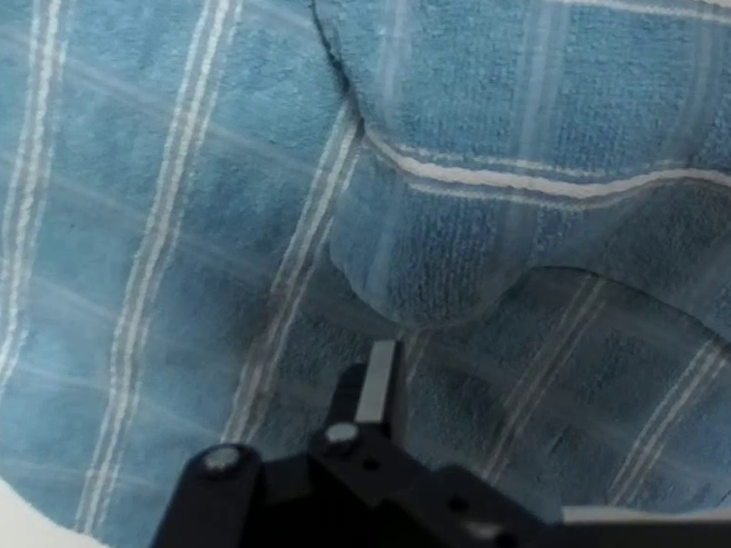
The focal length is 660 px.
### checking depth order, pixel (316, 452) or the blue towel near (229, 224) nearer the camera?
A) the blue towel near (229, 224) B) pixel (316, 452)
B

### Can you estimate how far pixel (425, 44) is from the blue towel near (229, 224)?
A) 12.2 centimeters B) 5.6 centimeters C) 1.2 centimeters D) 2.6 centimeters
A

### So which is further, pixel (126, 34) or pixel (513, 95)?
A) pixel (513, 95) B) pixel (126, 34)
B

### Can you estimate how far pixel (82, 139) is from pixel (126, 34)?
A) 9.2 centimeters B) 4.8 centimeters C) 17.6 centimeters D) 33.5 centimeters
B

### camera to pixel (82, 139) distance pls
A) 27.9 centimeters B) 15.6 centimeters
A

### Compared with pixel (425, 44), is pixel (360, 334) farther from the camera?
A) Yes B) No
A

### Depth reading at pixel (56, 71)?
A) 26.9 centimeters B) 46.0 centimeters
A

